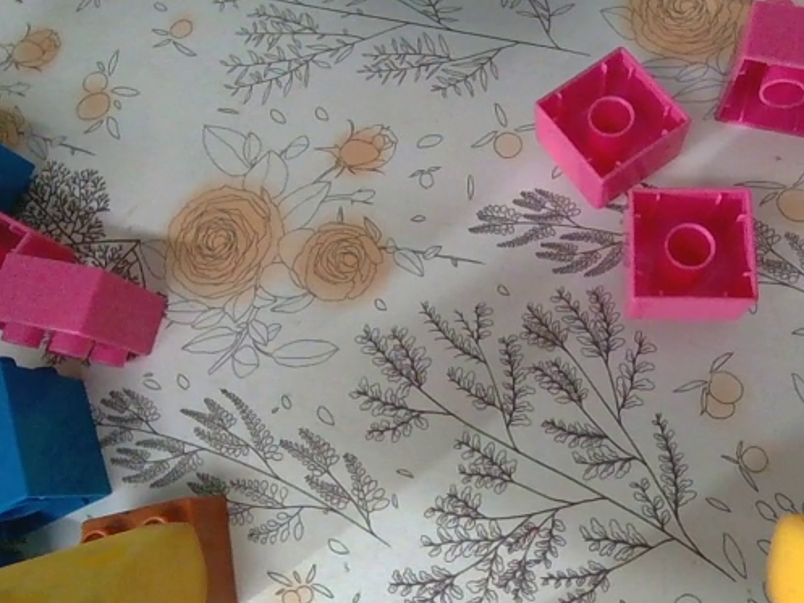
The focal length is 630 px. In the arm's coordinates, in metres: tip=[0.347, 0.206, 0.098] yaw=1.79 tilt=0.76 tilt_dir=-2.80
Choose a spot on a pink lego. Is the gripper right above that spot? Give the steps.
Pink lego: pixel (609, 126)
Spot straight below the gripper: (520, 534)
Gap right in the picture ≈ 0.031 m
Gap up in the picture ≈ 0.113 m
Picture right, in the arm's axes = (cos(yaw), sin(yaw)) = (cos(1.79), sin(1.79)) = (-0.217, 0.976)
Picture up, in the arm's axes = (-sin(yaw), cos(yaw)) = (-0.976, -0.217)
Move = gap right × picture right + gap up × picture up = 0.031 × (-0.217, 0.976) + 0.113 × (-0.976, -0.217) = (-0.117, 0.006) m
Goal = tip + move = (0.347, 0.206) + (-0.117, 0.006) = (0.230, 0.212) m
Distance to move = √((-0.117)² + 0.006²) = 0.117 m
Lined up (within 0.02 m)? 0.117 ≥ 0.02, so no
